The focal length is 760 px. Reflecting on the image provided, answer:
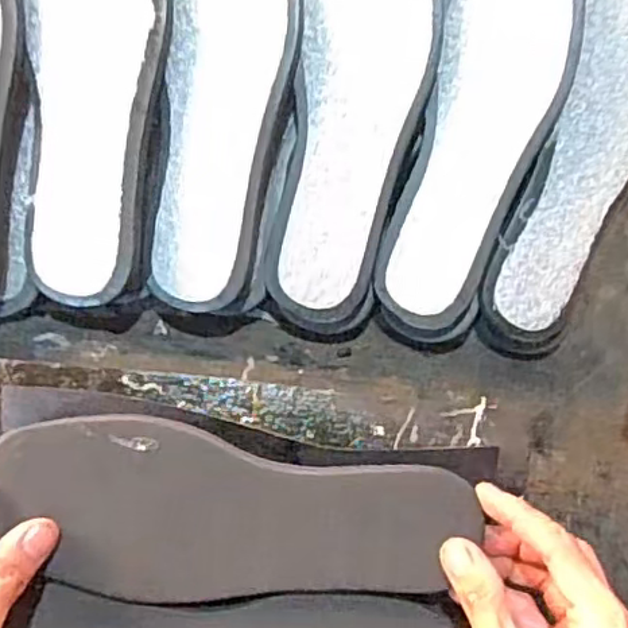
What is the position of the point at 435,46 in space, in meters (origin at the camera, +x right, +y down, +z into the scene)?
(0.071, -0.152, 0.444)

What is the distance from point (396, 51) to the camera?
443 millimetres

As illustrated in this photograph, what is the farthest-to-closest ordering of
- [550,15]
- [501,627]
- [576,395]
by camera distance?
[576,395]
[550,15]
[501,627]

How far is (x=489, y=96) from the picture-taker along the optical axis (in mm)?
448

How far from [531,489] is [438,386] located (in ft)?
0.296

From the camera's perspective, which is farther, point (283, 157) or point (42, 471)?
point (283, 157)

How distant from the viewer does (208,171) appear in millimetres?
442

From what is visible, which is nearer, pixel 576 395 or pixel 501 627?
pixel 501 627

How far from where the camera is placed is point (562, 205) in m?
0.459

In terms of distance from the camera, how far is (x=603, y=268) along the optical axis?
0.500m

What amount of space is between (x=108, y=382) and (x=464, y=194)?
230 mm

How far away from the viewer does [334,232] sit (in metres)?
0.450

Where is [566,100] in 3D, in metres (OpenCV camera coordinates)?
(0.151, -0.127, 0.455)

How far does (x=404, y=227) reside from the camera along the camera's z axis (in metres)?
0.456

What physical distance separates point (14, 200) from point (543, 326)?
1.057 feet

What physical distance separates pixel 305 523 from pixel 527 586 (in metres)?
0.123

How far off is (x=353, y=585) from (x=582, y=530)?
17.0 centimetres

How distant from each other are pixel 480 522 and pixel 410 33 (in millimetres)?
275

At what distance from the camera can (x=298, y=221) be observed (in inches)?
17.69

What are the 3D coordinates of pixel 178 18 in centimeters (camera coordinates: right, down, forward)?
(-7.3, -16.1, 43.7)

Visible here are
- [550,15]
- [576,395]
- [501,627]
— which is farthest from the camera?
[576,395]

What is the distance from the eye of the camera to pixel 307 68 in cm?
44.2

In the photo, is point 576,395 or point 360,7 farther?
point 576,395
